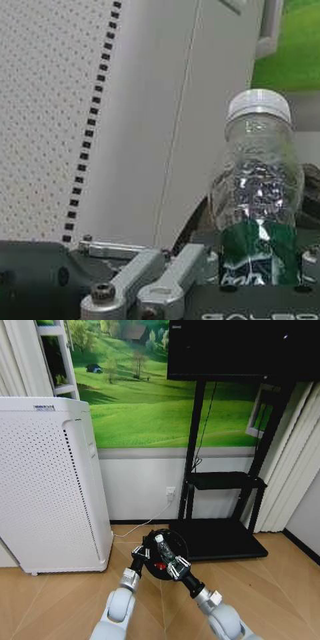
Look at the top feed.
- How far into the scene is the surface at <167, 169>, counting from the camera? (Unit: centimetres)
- Approx. 68.1 cm.
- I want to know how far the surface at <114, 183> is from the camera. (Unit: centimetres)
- Approx. 62.0 cm.
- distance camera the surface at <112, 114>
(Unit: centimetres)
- Approx. 62.1 cm.
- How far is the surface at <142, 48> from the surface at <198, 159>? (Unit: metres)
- Approx. 0.183 m.
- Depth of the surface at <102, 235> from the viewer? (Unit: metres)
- Approx. 0.609 m.
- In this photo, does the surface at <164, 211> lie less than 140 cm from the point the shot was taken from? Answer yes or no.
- Yes.
